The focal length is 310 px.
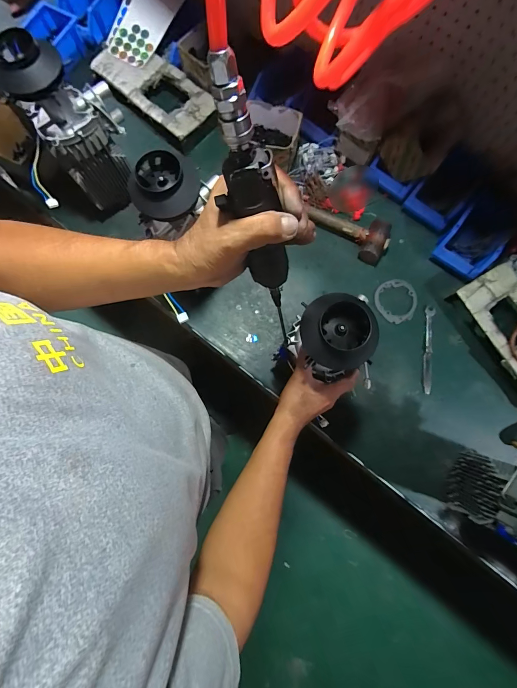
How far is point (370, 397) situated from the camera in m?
0.721

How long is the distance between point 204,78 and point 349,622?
2007 millimetres

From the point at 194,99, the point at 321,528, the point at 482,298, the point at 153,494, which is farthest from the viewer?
the point at 321,528

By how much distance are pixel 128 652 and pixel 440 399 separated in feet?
2.445

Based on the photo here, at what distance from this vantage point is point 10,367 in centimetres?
18.8

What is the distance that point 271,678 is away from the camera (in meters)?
1.259

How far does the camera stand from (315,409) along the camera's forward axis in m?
0.492

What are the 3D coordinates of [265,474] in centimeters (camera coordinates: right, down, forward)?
(0.9, 17.3, 41.4)

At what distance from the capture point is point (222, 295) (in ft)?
2.508

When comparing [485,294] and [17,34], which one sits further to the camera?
[485,294]

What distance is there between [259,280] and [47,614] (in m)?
0.299

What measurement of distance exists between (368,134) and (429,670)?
1.870 m

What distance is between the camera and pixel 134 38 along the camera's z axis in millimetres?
809

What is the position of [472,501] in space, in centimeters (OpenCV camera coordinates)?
(40.5, 29.8, 59.2)

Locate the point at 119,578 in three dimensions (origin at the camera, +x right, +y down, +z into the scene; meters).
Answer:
(-0.076, 0.129, 0.172)

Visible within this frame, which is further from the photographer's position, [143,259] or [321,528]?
[321,528]

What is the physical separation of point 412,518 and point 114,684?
1.201 m

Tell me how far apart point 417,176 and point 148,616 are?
86.0 cm

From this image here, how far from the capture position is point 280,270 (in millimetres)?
350

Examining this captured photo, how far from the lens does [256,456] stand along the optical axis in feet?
1.451

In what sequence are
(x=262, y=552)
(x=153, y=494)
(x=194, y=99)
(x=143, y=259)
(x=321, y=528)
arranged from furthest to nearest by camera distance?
(x=321, y=528)
(x=194, y=99)
(x=262, y=552)
(x=143, y=259)
(x=153, y=494)

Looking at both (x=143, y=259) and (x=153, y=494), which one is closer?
(x=153, y=494)

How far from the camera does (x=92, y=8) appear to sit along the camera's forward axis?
0.829m
